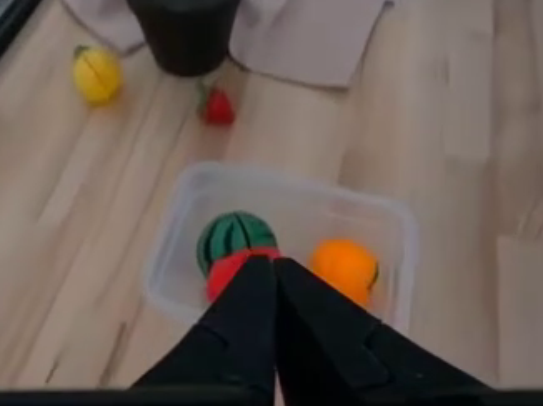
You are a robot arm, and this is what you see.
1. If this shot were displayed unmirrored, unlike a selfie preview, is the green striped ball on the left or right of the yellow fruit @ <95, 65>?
right
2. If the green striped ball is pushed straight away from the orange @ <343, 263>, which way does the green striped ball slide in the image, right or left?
left
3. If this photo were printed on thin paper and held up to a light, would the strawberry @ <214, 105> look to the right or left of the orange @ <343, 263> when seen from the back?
right
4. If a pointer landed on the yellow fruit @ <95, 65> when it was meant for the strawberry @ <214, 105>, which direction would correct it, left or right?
right
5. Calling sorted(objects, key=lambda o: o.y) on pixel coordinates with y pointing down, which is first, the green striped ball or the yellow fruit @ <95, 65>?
the yellow fruit
